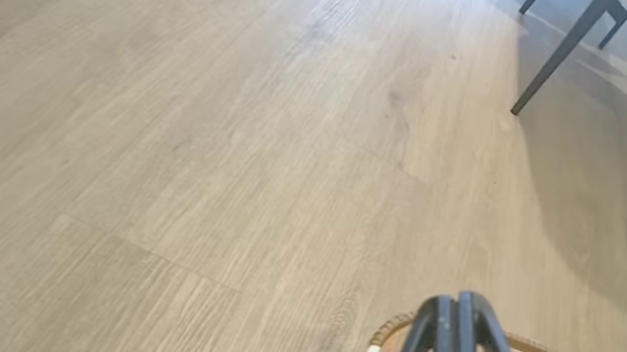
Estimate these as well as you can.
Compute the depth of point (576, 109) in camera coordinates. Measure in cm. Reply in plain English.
I'd estimate 117.0 centimetres.
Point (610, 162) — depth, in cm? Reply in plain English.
Depth: 107.4 centimetres.
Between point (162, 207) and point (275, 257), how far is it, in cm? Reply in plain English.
Approximately 13.0 centimetres.
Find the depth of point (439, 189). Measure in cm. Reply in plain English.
84.2 centimetres or so.
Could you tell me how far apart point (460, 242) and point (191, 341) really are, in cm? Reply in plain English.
It's about 38.2 centimetres.
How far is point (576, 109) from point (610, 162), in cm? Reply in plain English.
Roughly 15.7 centimetres.
